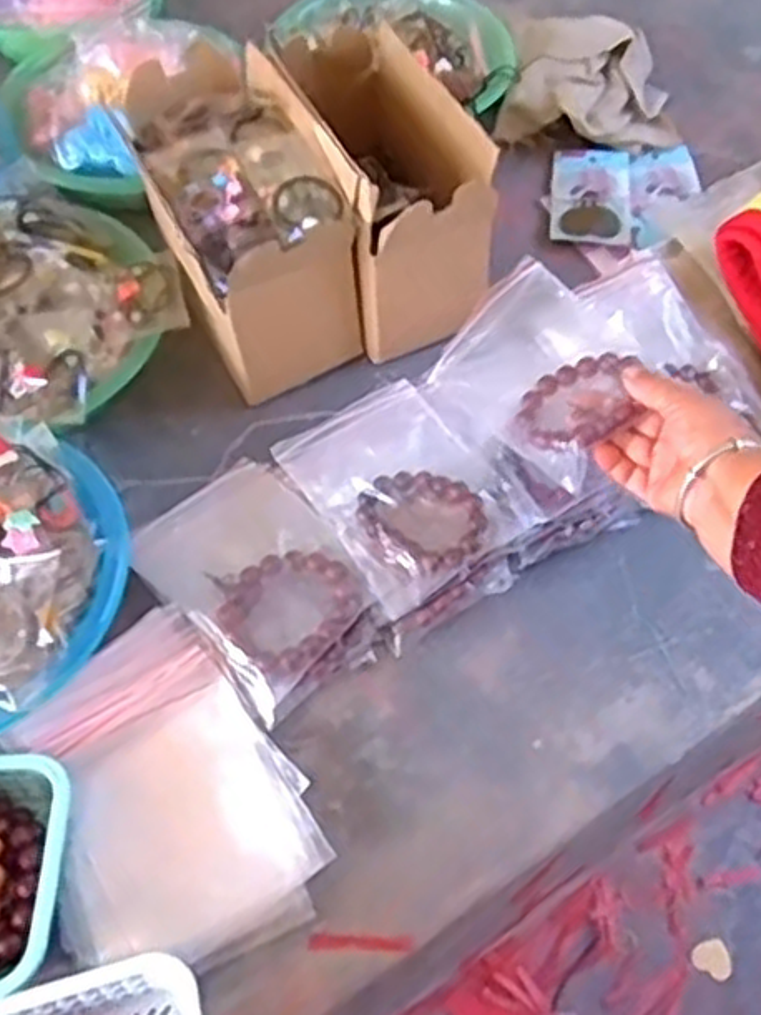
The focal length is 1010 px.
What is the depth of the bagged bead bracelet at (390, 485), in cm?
72.6
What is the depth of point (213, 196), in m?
0.74
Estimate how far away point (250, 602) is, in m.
0.68
